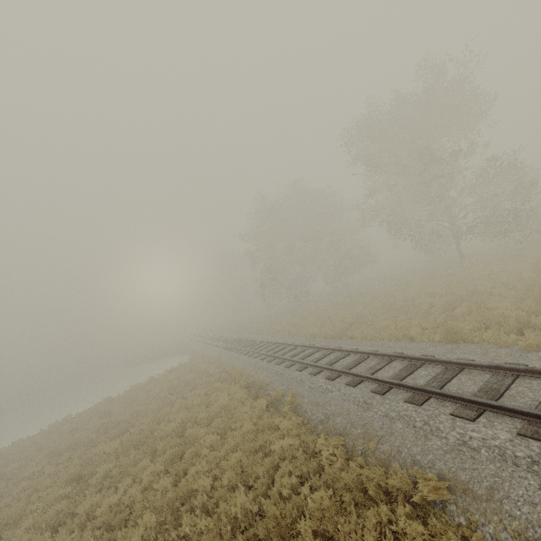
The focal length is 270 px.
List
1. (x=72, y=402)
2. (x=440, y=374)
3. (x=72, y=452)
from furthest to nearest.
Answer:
1. (x=72, y=402)
2. (x=72, y=452)
3. (x=440, y=374)

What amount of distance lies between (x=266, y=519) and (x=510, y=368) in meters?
6.49

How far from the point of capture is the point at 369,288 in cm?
2962

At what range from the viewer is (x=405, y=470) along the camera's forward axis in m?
4.99

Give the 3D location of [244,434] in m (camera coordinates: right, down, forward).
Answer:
(-0.90, 5.68, 9.40)

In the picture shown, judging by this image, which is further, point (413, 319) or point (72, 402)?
point (72, 402)

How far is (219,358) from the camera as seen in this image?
22.3m

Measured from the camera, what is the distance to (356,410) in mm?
7816

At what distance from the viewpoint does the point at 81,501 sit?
30.1 feet

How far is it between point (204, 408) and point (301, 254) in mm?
26670

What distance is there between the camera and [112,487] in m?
9.50

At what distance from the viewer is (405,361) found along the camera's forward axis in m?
9.29

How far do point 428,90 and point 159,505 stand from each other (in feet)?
92.6

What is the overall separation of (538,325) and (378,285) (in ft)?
66.5

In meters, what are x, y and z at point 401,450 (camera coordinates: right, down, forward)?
(2.79, 3.84, 5.75)

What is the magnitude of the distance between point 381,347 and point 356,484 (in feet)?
22.4

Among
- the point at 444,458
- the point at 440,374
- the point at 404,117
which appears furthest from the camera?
the point at 404,117

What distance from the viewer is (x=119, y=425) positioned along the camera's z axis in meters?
14.5

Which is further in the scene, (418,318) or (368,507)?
(418,318)

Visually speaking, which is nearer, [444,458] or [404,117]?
[444,458]

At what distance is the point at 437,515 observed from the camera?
4.54 meters
